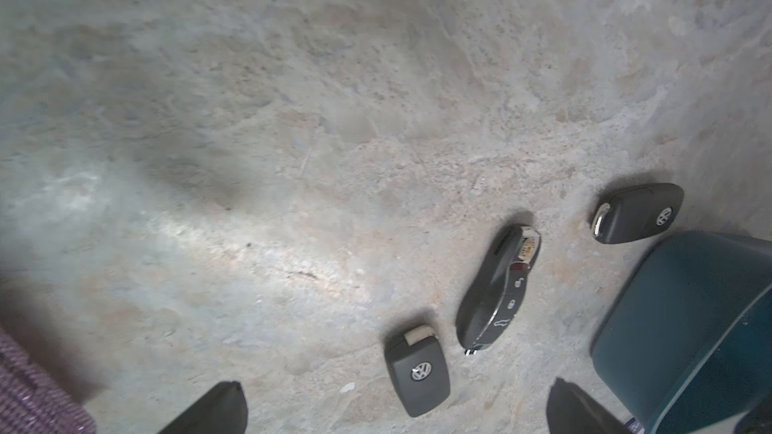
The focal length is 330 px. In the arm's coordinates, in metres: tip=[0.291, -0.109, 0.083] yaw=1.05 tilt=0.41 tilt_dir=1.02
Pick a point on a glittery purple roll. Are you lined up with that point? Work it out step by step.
Glittery purple roll: at (15, 433)
Where the gripper would land: (336, 254)
Error right in the picture ≈ -0.111 m
Error up in the picture ≈ -0.018 m
Picture right, in the arm's axes = (cos(yaw), sin(yaw)) = (cos(1.05), sin(1.05)) = (0.498, 0.867)
Picture up, in the arm's axes = (-sin(yaw), cos(yaw)) = (-0.867, 0.498)
Move = error right × picture right + error up × picture up = -0.111 × (0.498, 0.867) + (-0.018) × (-0.867, 0.498) = (-0.040, -0.105) m
Goal = tip + move = (0.291, -0.109) + (-0.040, -0.105) = (0.251, -0.214) m
Length of the move = √((-0.040)² + (-0.105)²) = 0.112 m
Lined up (within 0.02 m)? 0.112 ≥ 0.02, so no
